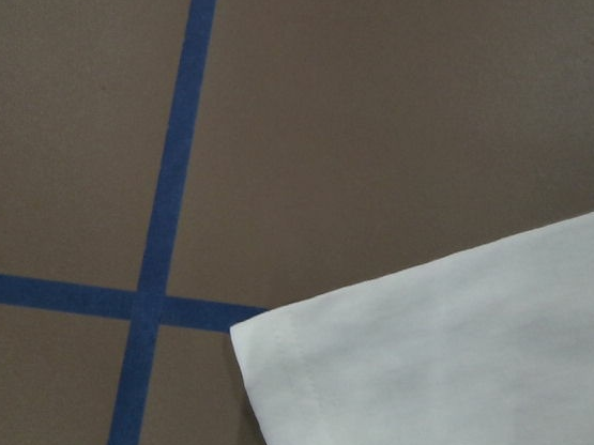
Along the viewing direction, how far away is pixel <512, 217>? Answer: About 18.4 centimetres.
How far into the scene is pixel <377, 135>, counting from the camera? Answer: About 18.8 centimetres.
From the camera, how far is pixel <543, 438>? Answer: About 16.8 centimetres.
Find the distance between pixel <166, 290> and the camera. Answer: About 17.4 centimetres.
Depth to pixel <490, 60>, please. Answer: About 19.6 centimetres.
